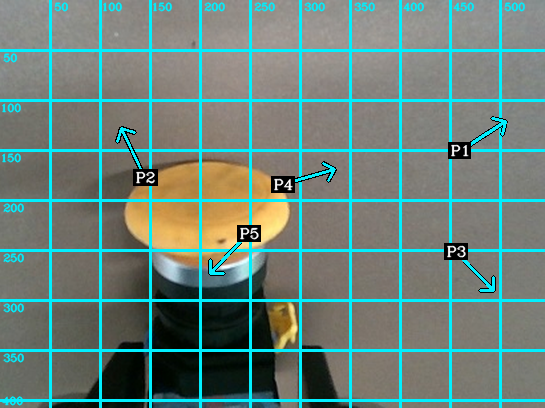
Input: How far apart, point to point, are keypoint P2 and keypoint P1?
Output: 4.1 inches
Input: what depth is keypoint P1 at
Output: 5.6 inches
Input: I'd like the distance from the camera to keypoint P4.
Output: 5.6 inches
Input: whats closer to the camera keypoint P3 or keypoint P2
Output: Keypoint P2
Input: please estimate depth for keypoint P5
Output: 4.7 inches
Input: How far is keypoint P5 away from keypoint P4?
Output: 1.9 inches
